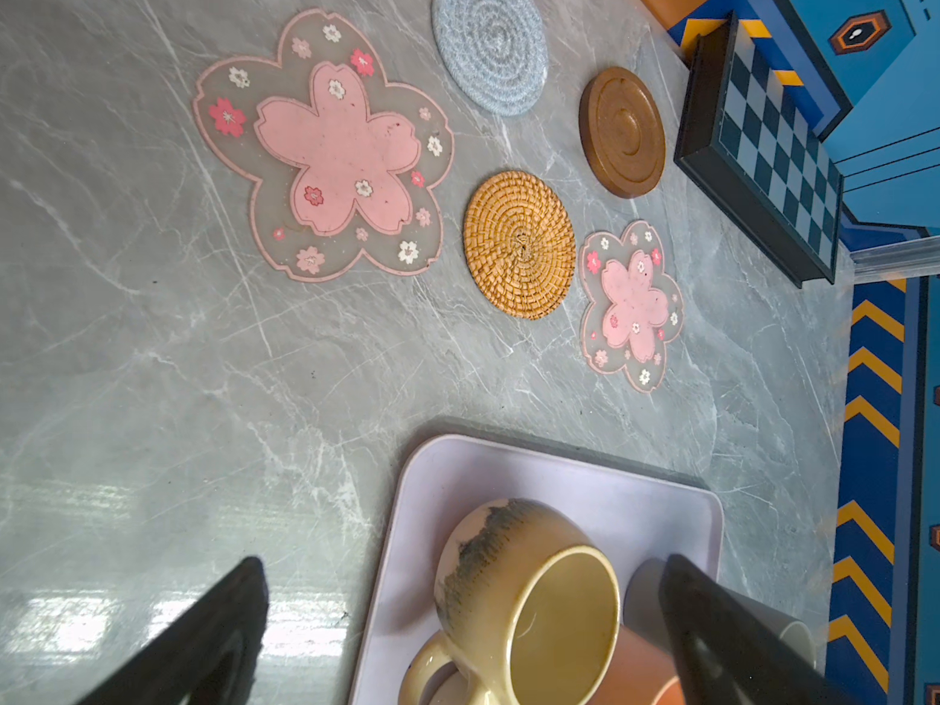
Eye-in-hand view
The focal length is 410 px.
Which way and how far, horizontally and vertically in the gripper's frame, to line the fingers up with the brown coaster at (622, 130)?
To center the brown coaster at (622, 130) on the tool axis, the gripper moves 14.5 centimeters right and 8.8 centimeters up.
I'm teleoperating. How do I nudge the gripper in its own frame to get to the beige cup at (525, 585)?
In the end effector's own frame, reaching the beige cup at (525, 585) takes a move of 2.9 centimeters right, 10.0 centimeters down and 6.7 centimeters forward.
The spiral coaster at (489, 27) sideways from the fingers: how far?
Roughly 1.7 centimeters right for the spiral coaster at (489, 27).
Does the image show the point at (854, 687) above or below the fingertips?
The point at (854, 687) appears below the fingertips in the image.
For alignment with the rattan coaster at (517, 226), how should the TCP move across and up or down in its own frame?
To line the gripper up with the rattan coaster at (517, 226) in its own frame, it should move 3.9 centimeters right and 2.6 centimeters up.
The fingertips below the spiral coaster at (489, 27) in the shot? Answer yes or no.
Yes.
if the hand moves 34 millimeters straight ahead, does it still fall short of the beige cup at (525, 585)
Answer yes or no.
Yes
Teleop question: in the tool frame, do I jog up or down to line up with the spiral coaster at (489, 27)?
To aim directly at the spiral coaster at (489, 27), the end effector must shift, in its own frame, up.
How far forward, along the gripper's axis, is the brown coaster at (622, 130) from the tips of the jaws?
The brown coaster at (622, 130): 36.1 centimeters.
